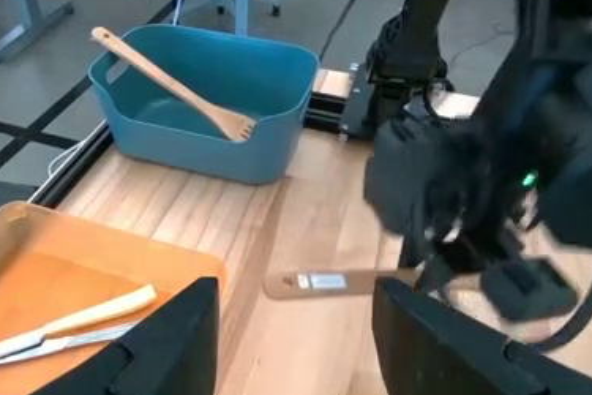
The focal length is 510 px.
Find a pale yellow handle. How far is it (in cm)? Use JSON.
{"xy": [127, 304], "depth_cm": 50.9}
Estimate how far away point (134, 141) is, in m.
0.67
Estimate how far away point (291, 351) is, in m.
0.50
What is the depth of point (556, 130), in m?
0.24
